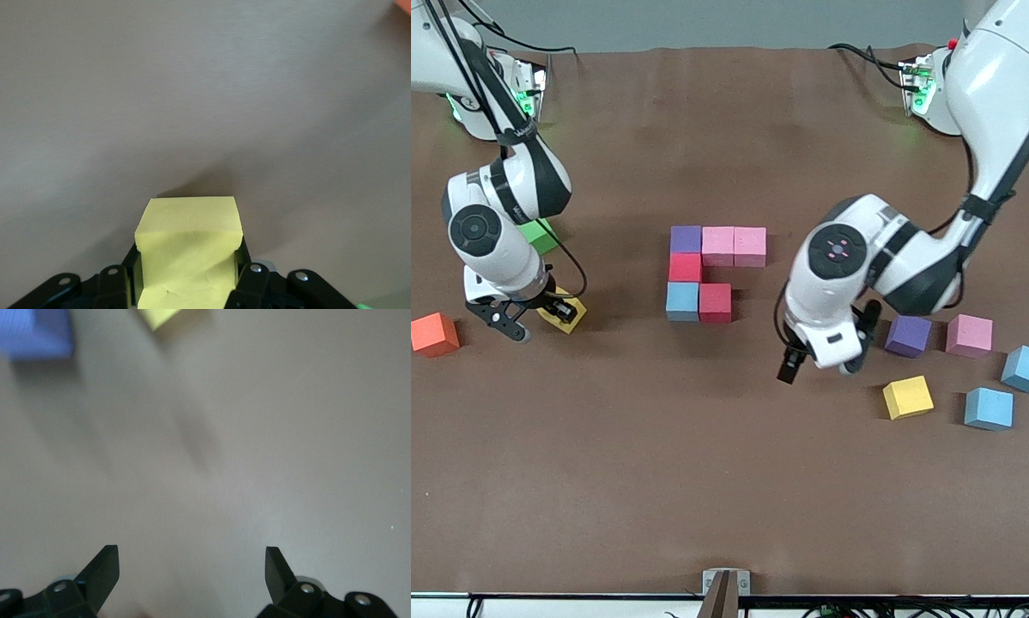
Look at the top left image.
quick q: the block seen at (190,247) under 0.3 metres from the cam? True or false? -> True
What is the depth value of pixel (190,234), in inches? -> 5.1 inches
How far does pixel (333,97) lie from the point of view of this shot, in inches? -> 7.2 inches
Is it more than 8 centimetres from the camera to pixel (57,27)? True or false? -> True
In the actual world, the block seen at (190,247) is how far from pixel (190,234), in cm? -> 0.7 centimetres
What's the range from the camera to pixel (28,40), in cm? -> 17.4 centimetres
